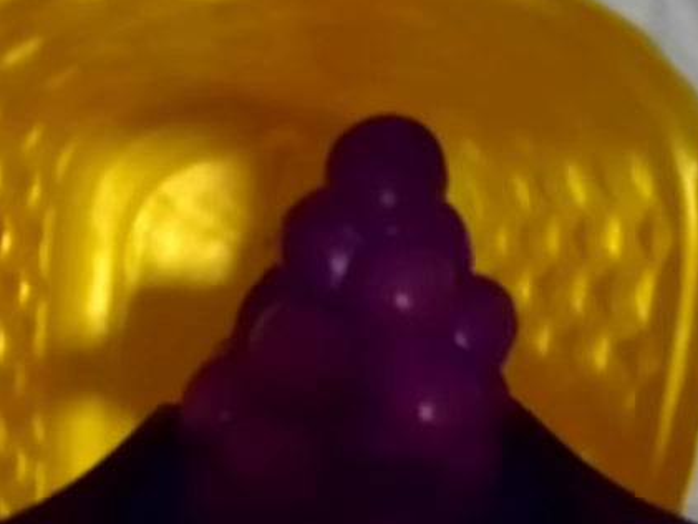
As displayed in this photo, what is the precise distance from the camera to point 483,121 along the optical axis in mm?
168

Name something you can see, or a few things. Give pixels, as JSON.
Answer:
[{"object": "yellow basket", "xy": [4, 216]}]

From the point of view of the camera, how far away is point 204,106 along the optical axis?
0.176 m

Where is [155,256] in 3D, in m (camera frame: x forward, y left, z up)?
(0.193, 0.060, 0.002)

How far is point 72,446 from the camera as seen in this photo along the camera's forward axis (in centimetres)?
18.5

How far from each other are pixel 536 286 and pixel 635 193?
41 millimetres

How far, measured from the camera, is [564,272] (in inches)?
6.64

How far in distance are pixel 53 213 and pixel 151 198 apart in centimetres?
3.3

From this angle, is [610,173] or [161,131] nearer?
[610,173]

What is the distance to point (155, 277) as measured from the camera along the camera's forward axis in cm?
19.3

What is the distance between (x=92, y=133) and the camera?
166mm

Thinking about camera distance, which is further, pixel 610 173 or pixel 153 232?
pixel 153 232

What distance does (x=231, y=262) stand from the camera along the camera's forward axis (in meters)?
0.197

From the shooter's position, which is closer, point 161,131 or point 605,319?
point 605,319

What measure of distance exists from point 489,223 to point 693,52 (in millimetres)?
132

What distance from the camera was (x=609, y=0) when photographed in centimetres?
22.2

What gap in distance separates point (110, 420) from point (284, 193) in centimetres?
9.2

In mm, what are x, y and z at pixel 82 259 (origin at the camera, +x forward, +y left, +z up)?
(182, 80, 1)
